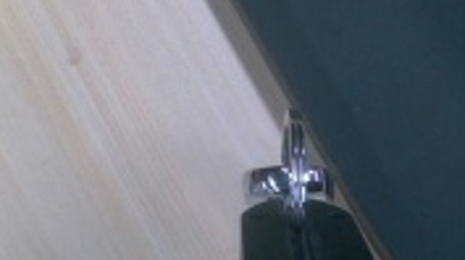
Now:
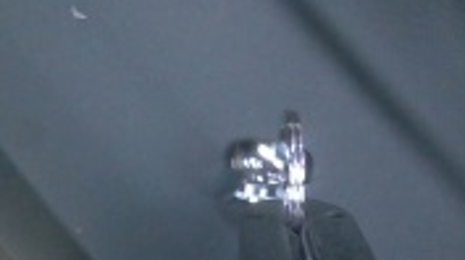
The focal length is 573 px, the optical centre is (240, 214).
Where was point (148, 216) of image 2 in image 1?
[411, 108]
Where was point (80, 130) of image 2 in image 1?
[371, 36]
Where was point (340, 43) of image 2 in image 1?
out of view
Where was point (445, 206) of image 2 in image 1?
out of view
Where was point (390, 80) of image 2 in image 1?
out of view
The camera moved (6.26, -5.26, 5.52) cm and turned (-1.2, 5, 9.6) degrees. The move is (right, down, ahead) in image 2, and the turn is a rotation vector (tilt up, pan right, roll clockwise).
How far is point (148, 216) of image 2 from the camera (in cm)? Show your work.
Same point in image 1: (411, 108)
Lens distortion: small
Without the rotation = (411, 108) rotated by (1.2, -5, -9.6) degrees = (338, 75)
Parallax in x = 338 - 148 = 190 px
Pixels from centre = 338 - 240 = 98 px
Depth = (focal length * move right - pixels from centre * move ahead) / parallax = (573 * 6.26 - 98 * 5.52) / 190 = (3586.98 - 540.96) / 190 = 3046.02 / 190 = 16.0 cm
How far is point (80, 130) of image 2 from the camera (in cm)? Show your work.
Same point in image 1: (371, 36)
Lens distortion: small
Without the rotation = (371, 36) rotated by (1.2, -5, -9.6) degrees = (288, 10)
Parallax in x = 288 - 80 = 208 px
Pixels from centre = 288 - 240 = 48 px
Depth = (focal length * move right - pixels from centre * move ahead) / parallax = (573 * 6.26 - 48 * 5.52) / 208 = (3586.98 - 264.96) / 208 = 3322.02 / 208 = 16.0 cm
